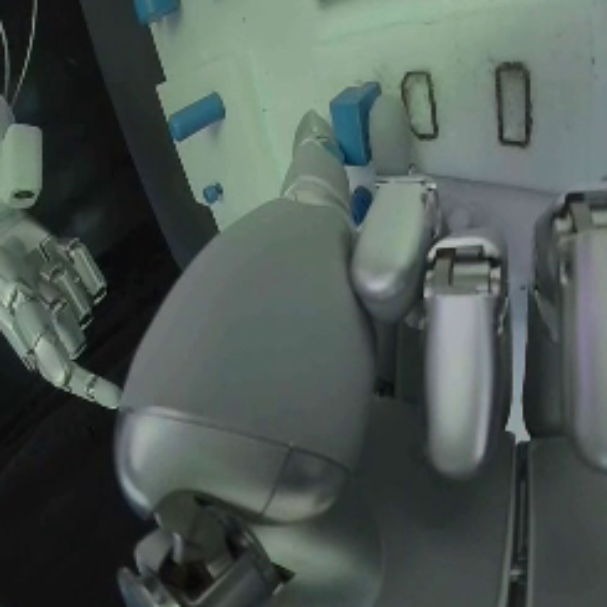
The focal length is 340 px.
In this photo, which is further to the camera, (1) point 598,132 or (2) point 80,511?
(2) point 80,511

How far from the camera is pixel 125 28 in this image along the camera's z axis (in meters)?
0.305

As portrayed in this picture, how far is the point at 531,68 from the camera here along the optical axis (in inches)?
3.04

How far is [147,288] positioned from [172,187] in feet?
3.162

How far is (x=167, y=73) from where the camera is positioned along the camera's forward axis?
26.7cm

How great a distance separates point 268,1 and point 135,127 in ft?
1.278

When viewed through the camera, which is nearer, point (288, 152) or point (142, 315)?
point (288, 152)

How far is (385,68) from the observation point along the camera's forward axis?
0.376ft

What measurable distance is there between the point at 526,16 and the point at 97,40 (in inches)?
22.87

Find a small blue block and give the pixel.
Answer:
(353, 122)

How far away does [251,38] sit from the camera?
0.167 metres

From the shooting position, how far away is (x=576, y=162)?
0.273 ft

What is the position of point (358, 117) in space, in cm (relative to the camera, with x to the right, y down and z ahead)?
(2.0, -5.4, 11.2)

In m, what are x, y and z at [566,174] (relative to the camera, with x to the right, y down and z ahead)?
(0.089, -0.030, 0.088)

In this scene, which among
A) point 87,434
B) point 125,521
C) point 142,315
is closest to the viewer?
point 125,521

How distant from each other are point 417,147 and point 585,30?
0.075 m

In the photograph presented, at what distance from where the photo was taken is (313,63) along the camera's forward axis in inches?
5.54

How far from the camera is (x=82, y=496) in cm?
71.4
